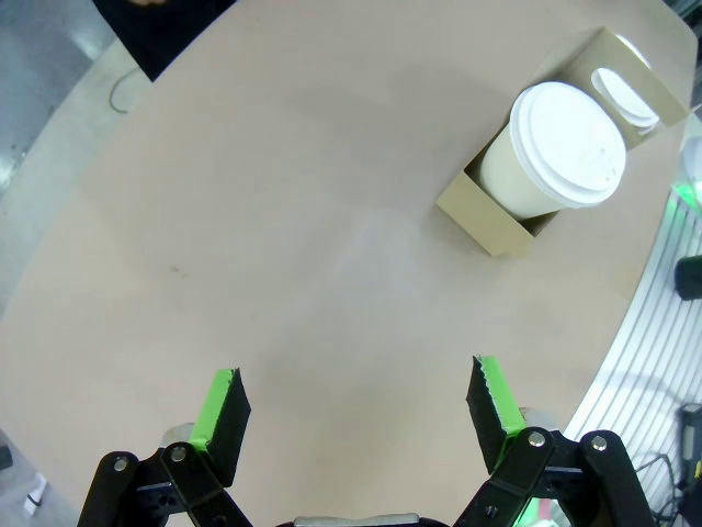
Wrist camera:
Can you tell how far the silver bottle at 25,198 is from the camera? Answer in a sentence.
I can't tell, because I don't see any silver bottle.
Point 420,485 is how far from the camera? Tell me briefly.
14.2 in from the camera.
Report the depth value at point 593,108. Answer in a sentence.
It's roughly 8.8 in from the lens.
